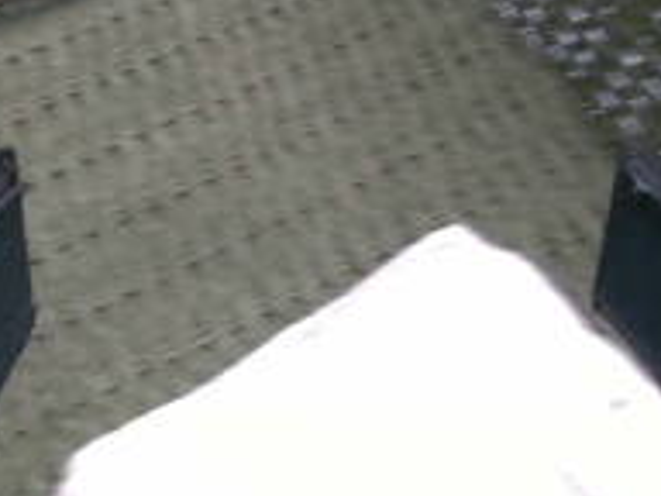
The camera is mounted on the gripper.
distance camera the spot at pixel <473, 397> 20 cm.
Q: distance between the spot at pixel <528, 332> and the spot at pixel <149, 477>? 10 cm.
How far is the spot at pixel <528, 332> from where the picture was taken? 21 cm.
